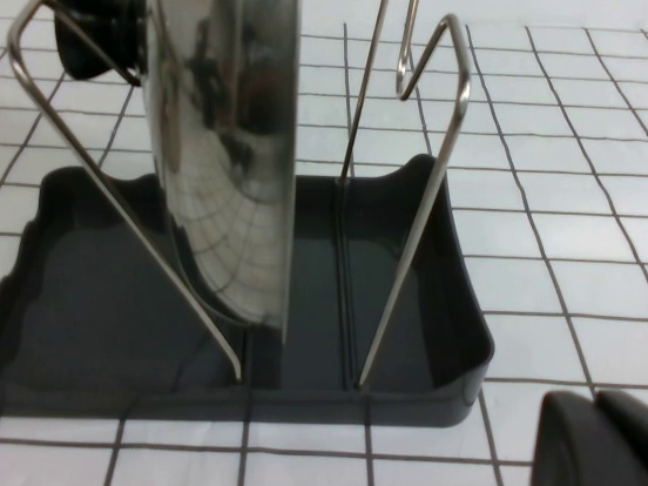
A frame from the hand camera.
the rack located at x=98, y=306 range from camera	0.34 m.
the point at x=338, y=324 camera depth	0.34 m.
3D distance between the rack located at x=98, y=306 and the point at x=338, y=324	0.11 m.
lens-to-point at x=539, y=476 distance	0.12 m.
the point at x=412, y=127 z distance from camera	0.48 m.
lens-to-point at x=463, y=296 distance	0.33 m.
